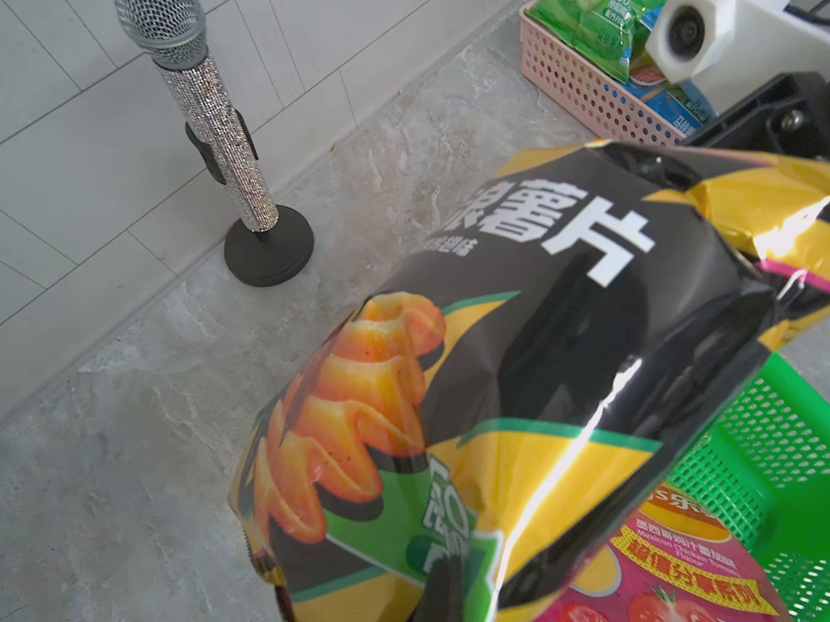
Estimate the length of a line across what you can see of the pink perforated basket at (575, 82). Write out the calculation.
Physical size: about 7.2 cm
Opposite edges: (568, 110), (603, 73)
Apparent size = sqrt((603 - 568)^2 + (110 - 73)^2) = 51 px
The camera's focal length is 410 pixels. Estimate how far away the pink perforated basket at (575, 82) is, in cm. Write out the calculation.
Distance = focal length * physical size / apparent size = 410 * 7.2 / 51 = 57.9 cm
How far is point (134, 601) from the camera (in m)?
0.385
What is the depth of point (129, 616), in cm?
38.0
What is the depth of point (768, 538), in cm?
38.7
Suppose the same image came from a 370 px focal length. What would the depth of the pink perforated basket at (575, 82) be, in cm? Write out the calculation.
Distance = focal length * physical size / apparent size = 370 * 7.2 / 51 = 52.2 cm
